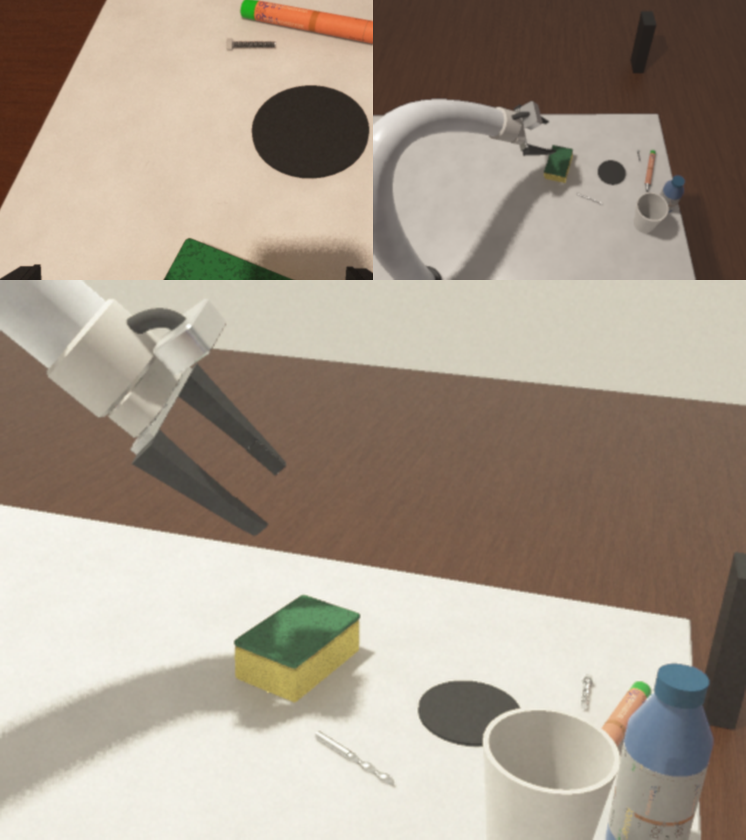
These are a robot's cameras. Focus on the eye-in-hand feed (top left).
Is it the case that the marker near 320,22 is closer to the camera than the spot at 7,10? Yep.
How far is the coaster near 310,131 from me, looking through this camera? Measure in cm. 33.5
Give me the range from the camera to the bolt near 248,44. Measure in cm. 40.3
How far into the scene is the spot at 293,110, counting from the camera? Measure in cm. 35.1
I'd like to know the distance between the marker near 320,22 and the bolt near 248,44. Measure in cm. 6.3
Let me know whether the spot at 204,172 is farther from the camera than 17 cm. Yep.
